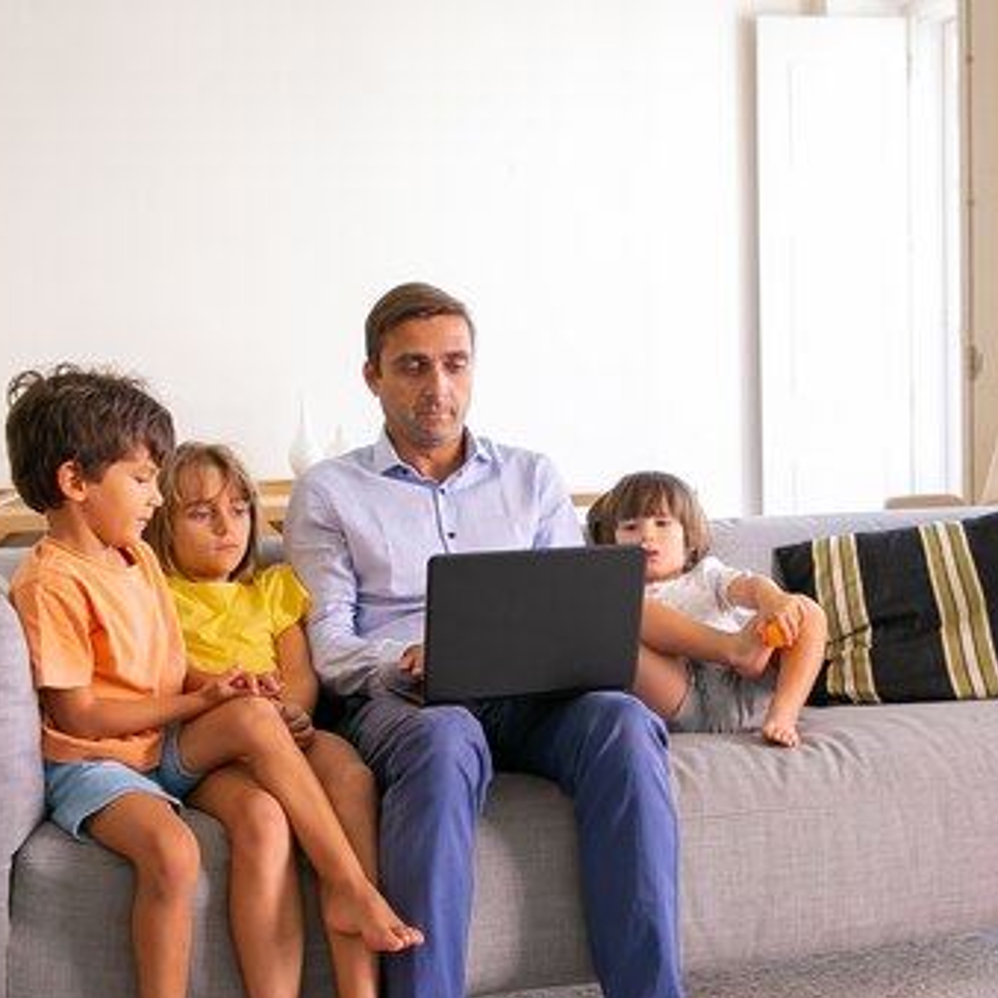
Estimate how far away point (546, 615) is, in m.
2.166
